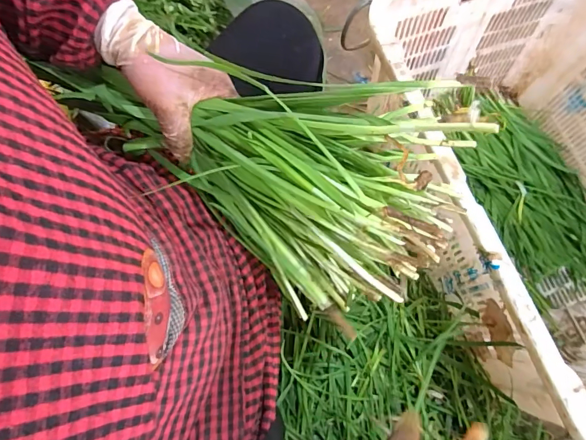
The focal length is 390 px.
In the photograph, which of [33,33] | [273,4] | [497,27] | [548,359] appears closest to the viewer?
[33,33]

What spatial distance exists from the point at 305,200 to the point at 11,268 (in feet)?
0.645

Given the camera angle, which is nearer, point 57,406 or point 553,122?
point 57,406

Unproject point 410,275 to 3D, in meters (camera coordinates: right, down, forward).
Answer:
(0.092, 0.043, 0.299)

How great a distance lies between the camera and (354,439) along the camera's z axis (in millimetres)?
584

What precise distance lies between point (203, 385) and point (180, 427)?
1.33 inches

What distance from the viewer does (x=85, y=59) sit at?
1.080ft

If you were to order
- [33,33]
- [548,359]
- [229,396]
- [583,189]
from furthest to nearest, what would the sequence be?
[583,189] → [548,359] → [229,396] → [33,33]

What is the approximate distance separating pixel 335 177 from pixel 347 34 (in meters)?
0.417

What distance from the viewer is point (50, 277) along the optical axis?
0.577 feet

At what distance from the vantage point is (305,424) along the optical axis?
0.598 meters

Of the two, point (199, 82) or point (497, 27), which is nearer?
point (199, 82)

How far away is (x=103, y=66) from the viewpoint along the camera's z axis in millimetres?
344

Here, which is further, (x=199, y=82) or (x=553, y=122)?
(x=553, y=122)

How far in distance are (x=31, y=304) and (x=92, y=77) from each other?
25.4 centimetres

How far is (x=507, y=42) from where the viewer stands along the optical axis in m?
0.754

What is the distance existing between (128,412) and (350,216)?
185 millimetres

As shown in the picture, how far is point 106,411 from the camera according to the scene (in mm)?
195

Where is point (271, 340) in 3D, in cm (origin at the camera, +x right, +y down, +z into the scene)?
(-2.5, 13.9, 44.9)

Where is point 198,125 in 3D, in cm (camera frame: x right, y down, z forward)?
(-8.2, -8.2, 34.0)

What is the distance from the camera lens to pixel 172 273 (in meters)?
0.307

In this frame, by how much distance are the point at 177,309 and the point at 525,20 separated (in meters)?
0.805

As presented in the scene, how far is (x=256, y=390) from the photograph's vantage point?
365 mm
